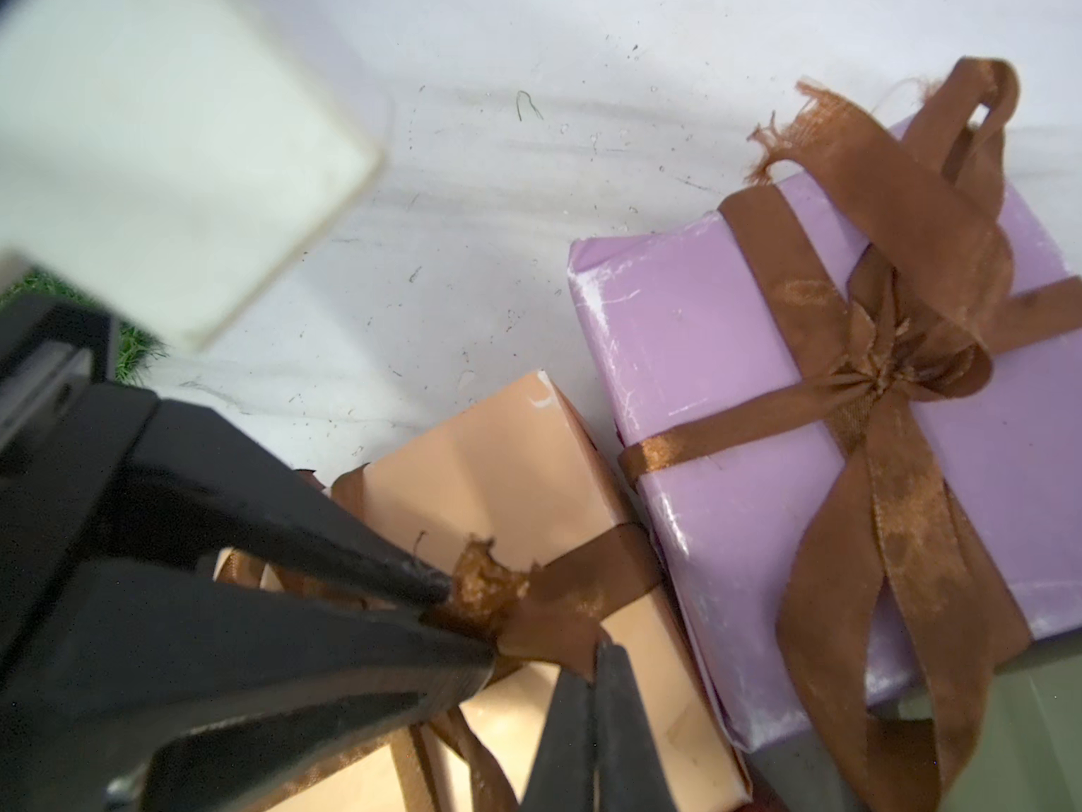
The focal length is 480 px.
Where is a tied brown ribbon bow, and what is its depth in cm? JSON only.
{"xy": [907, 344], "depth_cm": 12.6}
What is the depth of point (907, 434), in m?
0.12
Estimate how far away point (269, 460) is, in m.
0.10
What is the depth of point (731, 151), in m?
0.24
